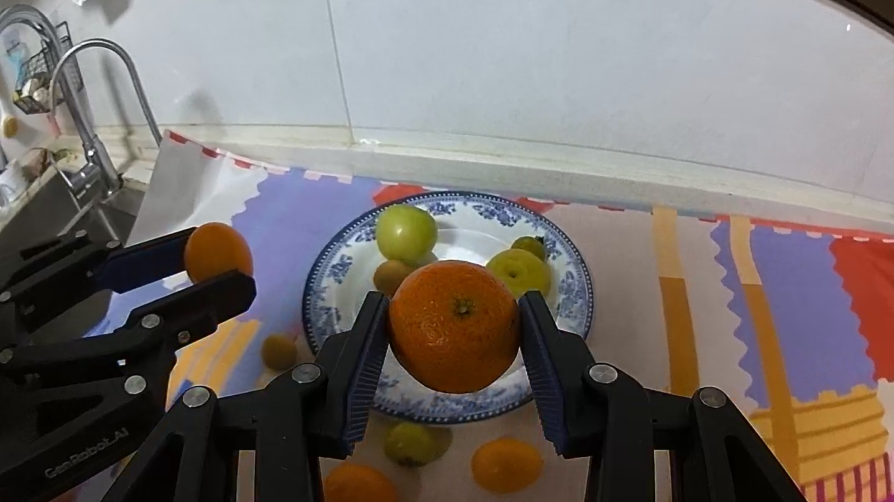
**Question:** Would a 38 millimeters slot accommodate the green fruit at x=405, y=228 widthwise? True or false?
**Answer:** False.

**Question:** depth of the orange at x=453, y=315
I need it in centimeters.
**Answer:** 10.1 centimeters.

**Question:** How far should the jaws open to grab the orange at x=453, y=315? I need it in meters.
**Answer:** 0.038 meters.

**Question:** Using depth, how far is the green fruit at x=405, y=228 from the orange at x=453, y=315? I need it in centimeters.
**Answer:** 19.1 centimeters.

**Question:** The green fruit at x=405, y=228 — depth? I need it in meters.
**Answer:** 0.288 meters.

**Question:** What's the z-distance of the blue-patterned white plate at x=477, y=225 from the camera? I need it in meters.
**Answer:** 0.340 meters.

